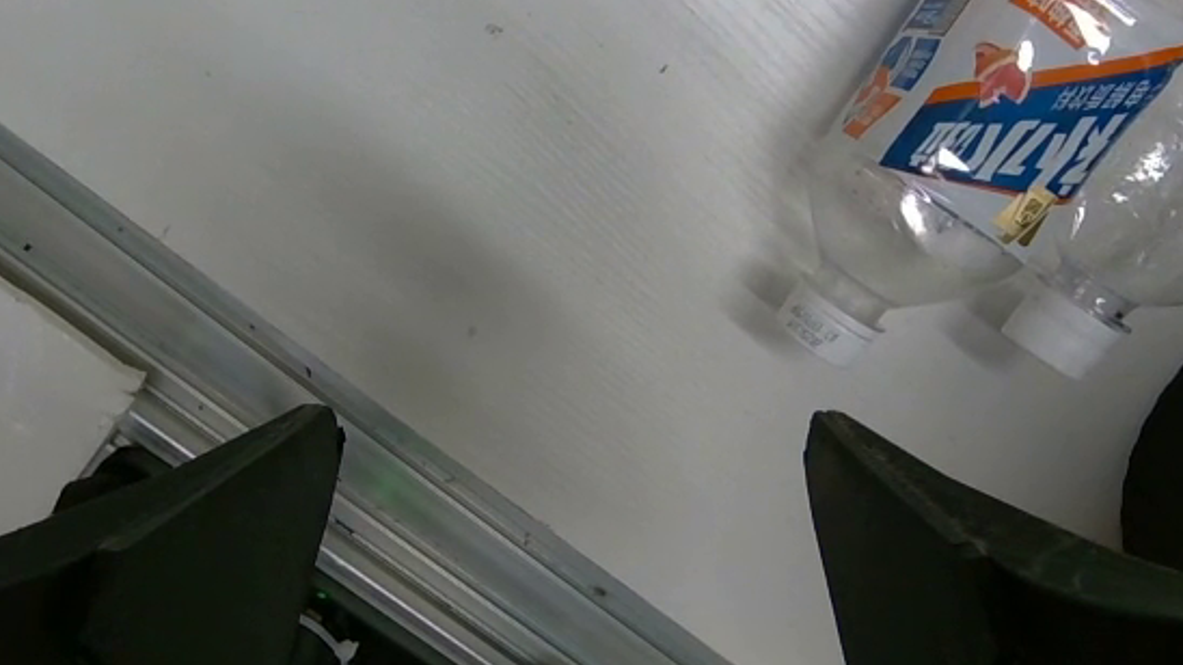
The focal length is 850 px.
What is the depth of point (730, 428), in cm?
32.4
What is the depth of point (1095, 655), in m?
0.062
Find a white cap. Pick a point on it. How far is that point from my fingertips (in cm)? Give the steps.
Where the fingertips would meet: at (566, 427), depth ≈ 14.9 cm
White cap: at (836, 335), depth ≈ 26.4 cm
Forward = object depth - fingertip depth = 26.4 - 14.9 = 11.5 cm
Right of the fingertips ≈ 8.0 cm
Down from the fingertips ≈ -1.6 cm
Total distance = √(forward² + right² + down²) = √(11.5² + 8.0² + (-1.6)²) = 14.1 cm
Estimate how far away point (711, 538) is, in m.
0.340
